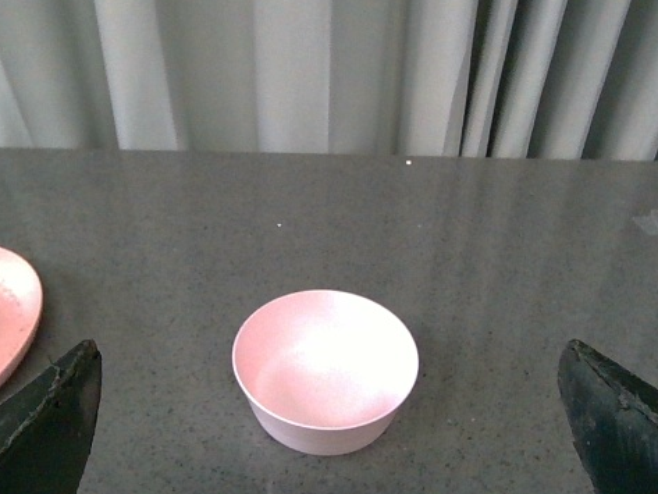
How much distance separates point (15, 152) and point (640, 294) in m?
0.732

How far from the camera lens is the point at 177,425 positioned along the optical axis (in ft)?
1.199

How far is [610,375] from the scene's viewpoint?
0.092 metres

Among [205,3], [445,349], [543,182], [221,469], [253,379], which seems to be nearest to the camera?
[221,469]

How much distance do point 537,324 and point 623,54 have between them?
1.221ft

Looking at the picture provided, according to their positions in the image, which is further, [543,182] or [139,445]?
[543,182]

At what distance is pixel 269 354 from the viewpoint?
0.404 metres

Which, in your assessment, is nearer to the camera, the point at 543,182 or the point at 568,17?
the point at 568,17

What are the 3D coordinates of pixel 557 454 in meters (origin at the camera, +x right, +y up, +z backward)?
(0.145, -0.132, -0.368)

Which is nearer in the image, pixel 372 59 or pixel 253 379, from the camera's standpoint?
pixel 253 379

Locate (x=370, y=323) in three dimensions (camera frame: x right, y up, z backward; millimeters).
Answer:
(29, -55, -408)

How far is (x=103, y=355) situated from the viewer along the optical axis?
0.409 metres

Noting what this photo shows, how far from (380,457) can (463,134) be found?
17.88 inches

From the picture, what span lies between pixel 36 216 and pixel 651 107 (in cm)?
70.8

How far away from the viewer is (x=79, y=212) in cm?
58.0

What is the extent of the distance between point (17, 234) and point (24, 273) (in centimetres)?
11.1

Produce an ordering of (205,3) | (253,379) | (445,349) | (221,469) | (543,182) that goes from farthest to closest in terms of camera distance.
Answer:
(543,182) > (205,3) > (445,349) > (253,379) > (221,469)

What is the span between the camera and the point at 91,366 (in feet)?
0.304

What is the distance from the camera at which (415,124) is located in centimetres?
69.1

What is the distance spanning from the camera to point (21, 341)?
40.4 cm

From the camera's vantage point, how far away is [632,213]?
0.625m

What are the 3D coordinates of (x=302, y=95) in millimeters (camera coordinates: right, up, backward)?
(-33, 184, -668)

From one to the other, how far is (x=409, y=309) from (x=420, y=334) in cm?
3.0
